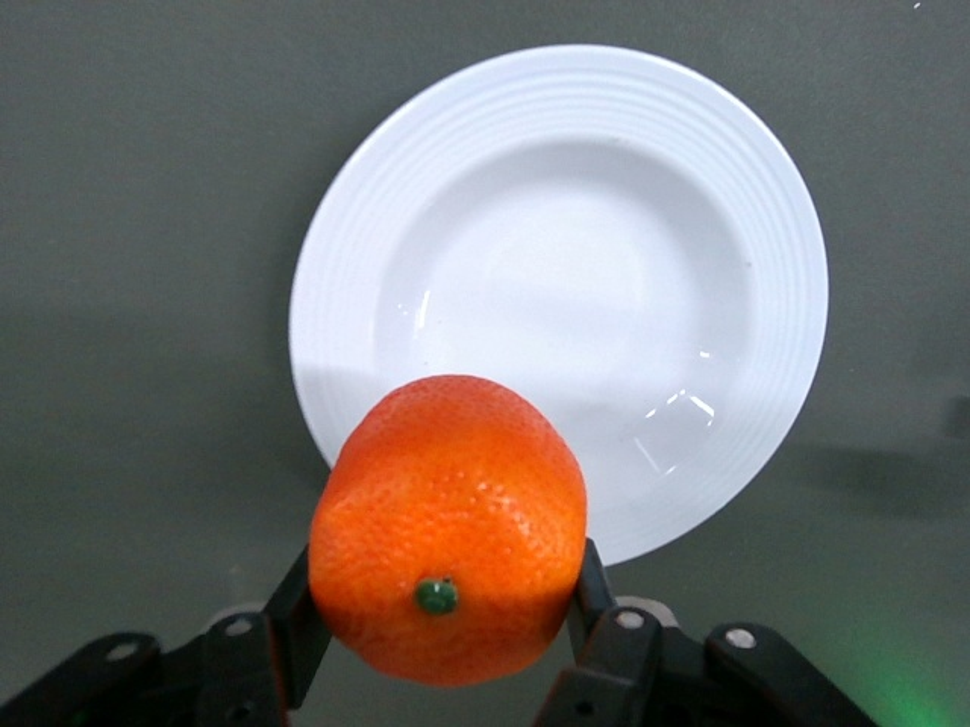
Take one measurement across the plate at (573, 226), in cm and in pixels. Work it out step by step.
Real size: about 21.5 cm
Edges: (324, 198), (813, 375)
Size in the image = sqrt((813 - 324)^2 + (375 - 198)^2) = 520 px
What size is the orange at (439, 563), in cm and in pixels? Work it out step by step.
Real size: about 6.8 cm
Edges: (402, 677), (499, 385)
Size in the image = sqrt((499 - 402)^2 + (677 - 385)^2) = 308 px
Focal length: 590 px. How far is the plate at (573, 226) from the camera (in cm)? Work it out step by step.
Distance = focal length * real size / size in the image = 590 * 21.5 / 520 = 24.4 cm
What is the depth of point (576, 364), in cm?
27.0
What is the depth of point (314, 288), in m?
0.22
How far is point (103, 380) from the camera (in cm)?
25.3
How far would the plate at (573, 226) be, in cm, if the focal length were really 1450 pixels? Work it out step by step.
Distance = focal length * real size / size in the image = 1450 * 21.5 / 520 = 60.0 cm
